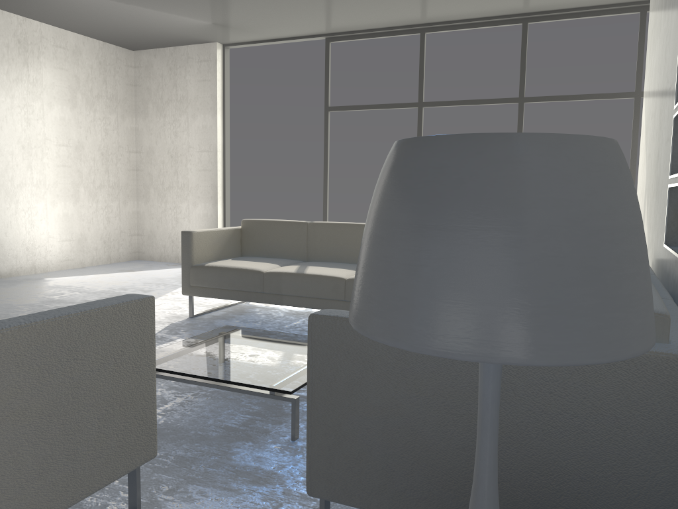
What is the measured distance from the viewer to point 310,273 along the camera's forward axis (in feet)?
11.8

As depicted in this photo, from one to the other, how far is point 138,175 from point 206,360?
5.31 m

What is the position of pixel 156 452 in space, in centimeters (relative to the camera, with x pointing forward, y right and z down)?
(156, -49, 53)

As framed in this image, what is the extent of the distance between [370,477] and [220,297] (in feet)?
8.94

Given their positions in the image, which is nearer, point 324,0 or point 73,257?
point 324,0

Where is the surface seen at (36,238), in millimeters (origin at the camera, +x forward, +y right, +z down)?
(5931, -3053, -157)

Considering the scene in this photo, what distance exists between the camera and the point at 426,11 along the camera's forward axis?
529cm

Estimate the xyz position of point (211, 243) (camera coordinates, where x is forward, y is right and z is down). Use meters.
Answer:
(4.15, -0.90, -0.08)

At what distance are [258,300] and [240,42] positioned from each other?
3.85 metres

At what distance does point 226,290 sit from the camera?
3867mm

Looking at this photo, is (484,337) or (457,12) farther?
(457,12)

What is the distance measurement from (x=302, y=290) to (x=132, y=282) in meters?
2.52

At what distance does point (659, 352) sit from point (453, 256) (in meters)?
0.71

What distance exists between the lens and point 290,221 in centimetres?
431

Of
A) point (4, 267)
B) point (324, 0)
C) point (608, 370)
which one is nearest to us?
point (608, 370)

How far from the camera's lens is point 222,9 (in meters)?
5.33

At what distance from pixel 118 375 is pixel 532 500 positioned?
97cm

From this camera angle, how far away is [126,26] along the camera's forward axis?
5923 millimetres

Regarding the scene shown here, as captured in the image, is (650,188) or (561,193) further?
(650,188)

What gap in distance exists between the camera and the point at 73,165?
6.30 meters

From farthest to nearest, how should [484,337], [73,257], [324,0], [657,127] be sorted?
[73,257] > [324,0] > [657,127] > [484,337]

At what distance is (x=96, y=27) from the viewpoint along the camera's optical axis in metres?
5.99

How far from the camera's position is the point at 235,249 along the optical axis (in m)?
4.43
